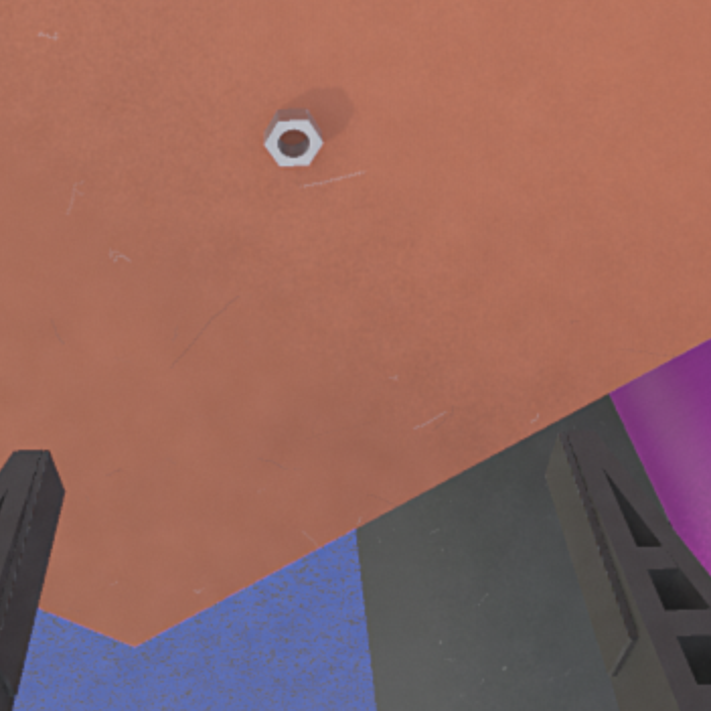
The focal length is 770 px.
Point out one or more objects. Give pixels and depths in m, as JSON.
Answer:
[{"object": "nut", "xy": [292, 150], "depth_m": 0.196}]

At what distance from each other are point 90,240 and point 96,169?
0.024 metres

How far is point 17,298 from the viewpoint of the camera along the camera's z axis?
22.5 cm

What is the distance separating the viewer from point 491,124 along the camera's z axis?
200mm

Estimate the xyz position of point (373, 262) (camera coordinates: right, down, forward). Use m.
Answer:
(0.005, -0.028, 0.229)

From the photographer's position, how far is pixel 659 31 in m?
0.187

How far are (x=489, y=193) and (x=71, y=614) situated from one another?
0.274m

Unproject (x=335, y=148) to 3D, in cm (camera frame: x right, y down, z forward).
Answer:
(-0.5, -5.5, 20.0)

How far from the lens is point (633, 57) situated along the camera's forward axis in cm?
19.1

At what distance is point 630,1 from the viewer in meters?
0.181

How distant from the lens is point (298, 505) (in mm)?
313

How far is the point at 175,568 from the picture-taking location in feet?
1.109

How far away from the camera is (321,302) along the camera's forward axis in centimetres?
23.8
